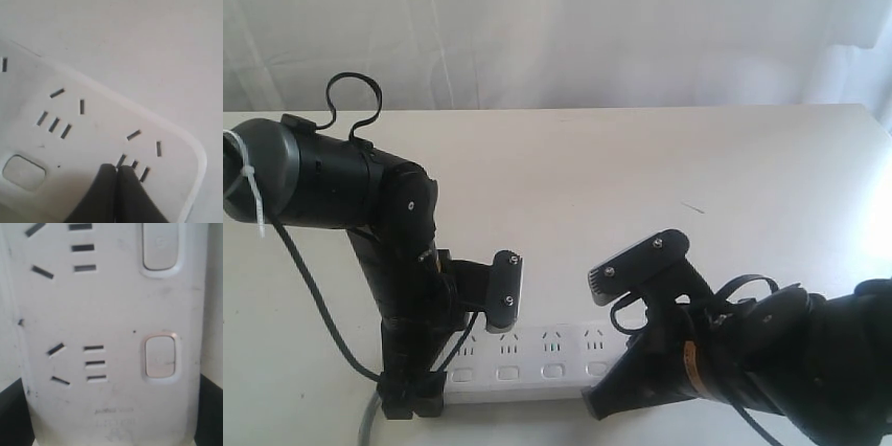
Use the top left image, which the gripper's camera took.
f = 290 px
| required gripper move to reach the strip @ (50, 111) (centimeters; positive means right and down and forward) | (-3, -3, +3) |
